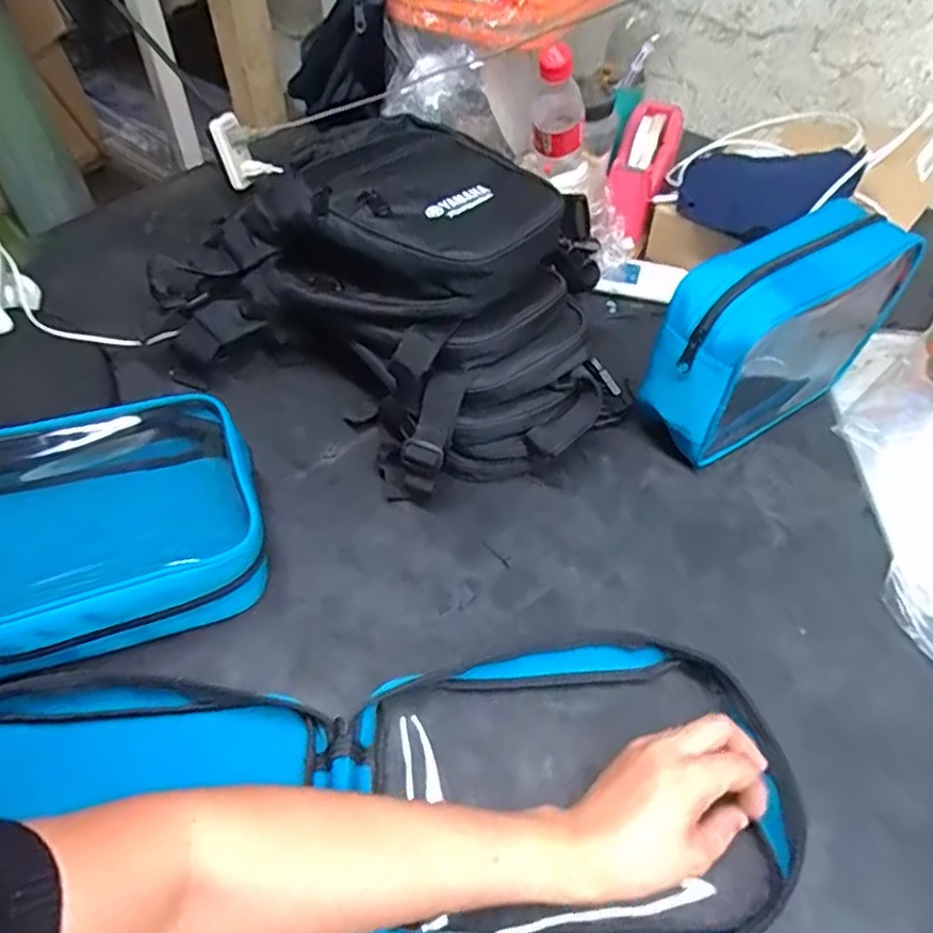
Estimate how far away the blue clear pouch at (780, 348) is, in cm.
59.3
